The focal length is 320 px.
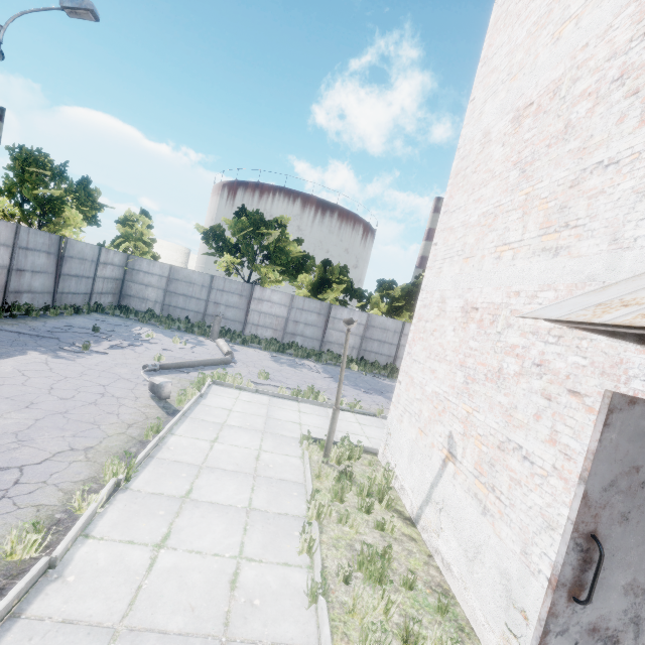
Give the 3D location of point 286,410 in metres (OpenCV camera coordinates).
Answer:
(-1.12, 2.76, 10.10)

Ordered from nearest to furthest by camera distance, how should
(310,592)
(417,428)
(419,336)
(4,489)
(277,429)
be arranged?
(310,592), (4,489), (417,428), (419,336), (277,429)

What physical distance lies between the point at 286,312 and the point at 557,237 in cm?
2034

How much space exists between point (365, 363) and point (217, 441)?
1593cm

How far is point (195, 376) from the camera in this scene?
1129cm

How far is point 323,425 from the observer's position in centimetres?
957

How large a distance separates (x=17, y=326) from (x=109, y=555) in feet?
41.1

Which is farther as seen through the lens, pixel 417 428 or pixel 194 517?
pixel 417 428

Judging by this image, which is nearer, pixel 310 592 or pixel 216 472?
pixel 310 592

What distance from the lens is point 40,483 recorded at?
467 cm

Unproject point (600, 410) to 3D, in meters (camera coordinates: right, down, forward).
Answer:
(1.69, 0.54, 1.96)

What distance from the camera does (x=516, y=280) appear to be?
4715 mm

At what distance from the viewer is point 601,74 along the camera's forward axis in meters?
4.07

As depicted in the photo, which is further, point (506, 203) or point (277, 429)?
point (277, 429)

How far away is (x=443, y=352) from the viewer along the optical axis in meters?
6.28

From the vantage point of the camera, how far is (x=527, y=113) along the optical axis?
213 inches

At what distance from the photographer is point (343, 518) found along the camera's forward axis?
17.6 ft

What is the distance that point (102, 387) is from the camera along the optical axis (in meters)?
8.48

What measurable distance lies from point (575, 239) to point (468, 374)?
96.6 inches

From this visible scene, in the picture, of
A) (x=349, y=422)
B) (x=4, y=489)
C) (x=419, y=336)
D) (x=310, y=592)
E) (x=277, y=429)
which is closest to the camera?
(x=310, y=592)

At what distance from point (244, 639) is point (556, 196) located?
637cm

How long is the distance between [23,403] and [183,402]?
10.3 ft

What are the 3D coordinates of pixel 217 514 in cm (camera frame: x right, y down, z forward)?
(-160, 292, 490)
